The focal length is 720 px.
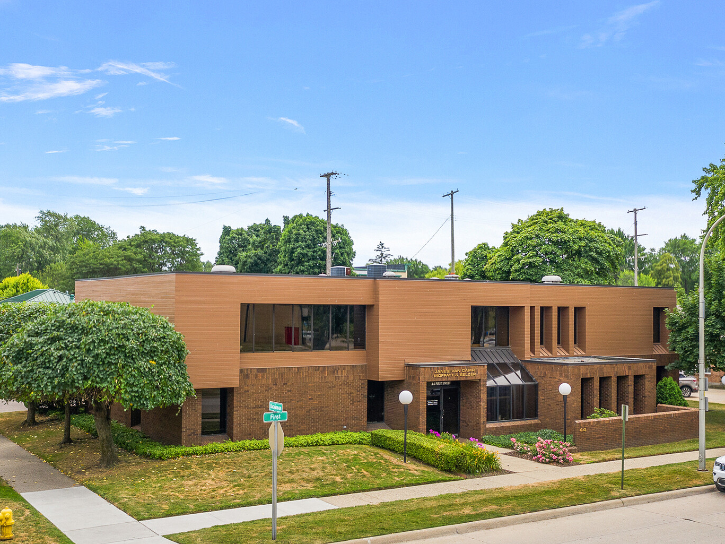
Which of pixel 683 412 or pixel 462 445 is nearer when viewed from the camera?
pixel 462 445

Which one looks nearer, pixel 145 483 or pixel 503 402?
pixel 145 483

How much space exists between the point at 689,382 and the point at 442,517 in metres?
35.0

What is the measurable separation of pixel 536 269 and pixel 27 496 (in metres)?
44.5

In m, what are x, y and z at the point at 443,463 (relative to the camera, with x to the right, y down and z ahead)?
(2.54, 6.00, 22.47)

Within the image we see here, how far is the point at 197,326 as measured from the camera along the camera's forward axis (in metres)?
24.1

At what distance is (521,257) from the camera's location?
188ft

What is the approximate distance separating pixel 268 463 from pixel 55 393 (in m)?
6.65

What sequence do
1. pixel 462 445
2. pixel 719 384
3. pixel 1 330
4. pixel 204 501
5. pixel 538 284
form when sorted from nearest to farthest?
1. pixel 204 501
2. pixel 462 445
3. pixel 1 330
4. pixel 538 284
5. pixel 719 384

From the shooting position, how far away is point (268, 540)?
14.8 meters

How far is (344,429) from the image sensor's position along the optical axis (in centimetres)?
2719

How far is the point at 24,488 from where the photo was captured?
1944 centimetres

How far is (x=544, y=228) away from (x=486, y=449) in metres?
35.7

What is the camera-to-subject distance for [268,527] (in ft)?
51.7

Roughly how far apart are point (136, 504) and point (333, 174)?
110 ft

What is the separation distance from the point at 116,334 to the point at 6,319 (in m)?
9.67

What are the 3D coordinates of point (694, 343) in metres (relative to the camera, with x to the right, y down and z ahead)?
(15.25, 3.27, 33.01)

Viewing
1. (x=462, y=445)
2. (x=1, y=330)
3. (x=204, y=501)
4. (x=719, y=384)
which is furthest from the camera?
(x=719, y=384)

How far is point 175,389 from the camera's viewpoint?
68.5 feet

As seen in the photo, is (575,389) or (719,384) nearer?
(575,389)

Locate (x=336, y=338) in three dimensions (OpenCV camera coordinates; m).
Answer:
(-1.01, 2.57, 27.64)

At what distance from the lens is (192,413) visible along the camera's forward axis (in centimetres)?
2421

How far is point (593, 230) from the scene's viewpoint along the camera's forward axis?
57.5m
